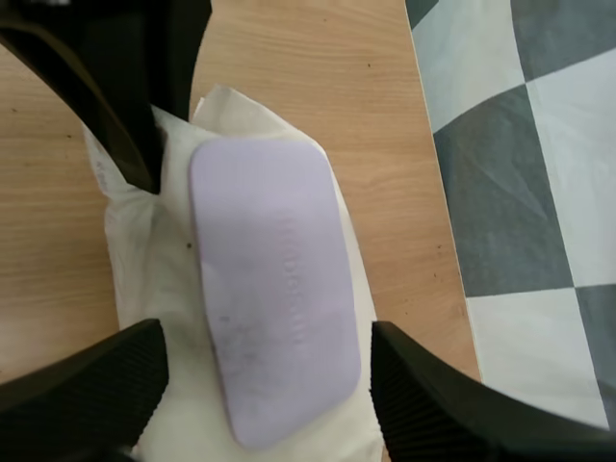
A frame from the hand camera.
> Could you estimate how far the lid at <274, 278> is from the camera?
Its depth is about 14.8 centimeters.
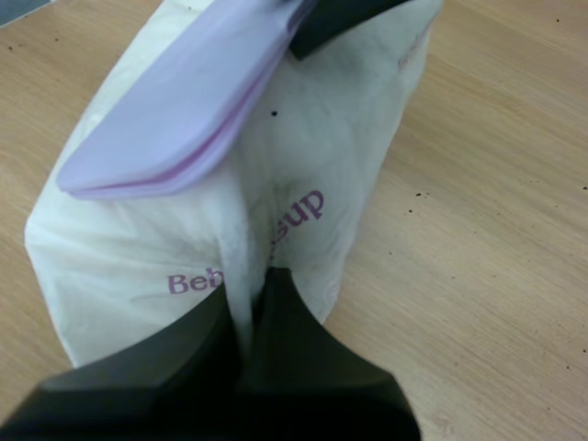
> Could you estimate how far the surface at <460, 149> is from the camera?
Its depth is about 22.1 centimeters.
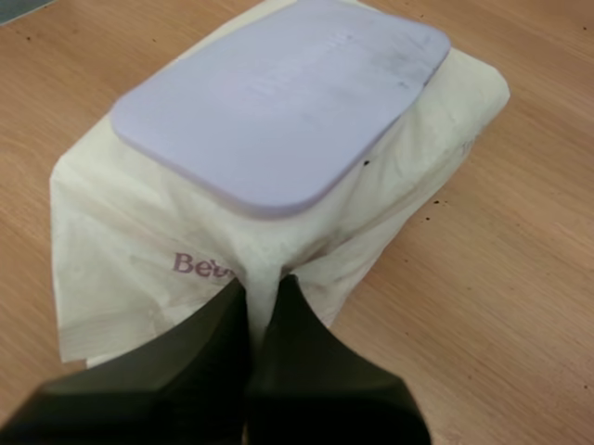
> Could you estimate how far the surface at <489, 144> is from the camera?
Its depth is about 22.8 centimeters.
